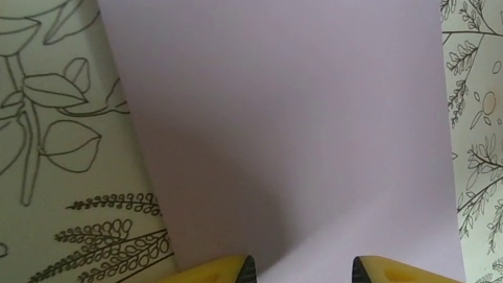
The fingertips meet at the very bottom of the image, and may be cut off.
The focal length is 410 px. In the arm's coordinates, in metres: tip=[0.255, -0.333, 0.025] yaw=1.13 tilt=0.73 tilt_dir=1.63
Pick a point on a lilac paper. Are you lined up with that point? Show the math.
Lilac paper: pixel (273, 62)
Where the gripper would land if lowered straight down: (281, 259)
Offset right in the picture ~ -0.002 m
Offset up in the picture ~ 0.049 m
Picture right, in the arm's axes = (cos(yaw), sin(yaw)) = (cos(1.13), sin(1.13)) = (0.427, 0.904)
Picture up, in the arm's axes = (-sin(yaw), cos(yaw)) = (-0.904, 0.427)
Move = offset right * picture right + offset up * picture up = -0.002 * (0.427, 0.904) + 0.049 * (-0.904, 0.427) = (-0.045, 0.019) m
Goal = tip + move = (0.255, -0.333) + (-0.045, 0.019) = (0.210, -0.314) m
Distance to move = sqrt((-0.045)**2 + 0.019**2) = 0.049 m
Lined up (within 0.02 m)? 0.049 >= 0.02, so no
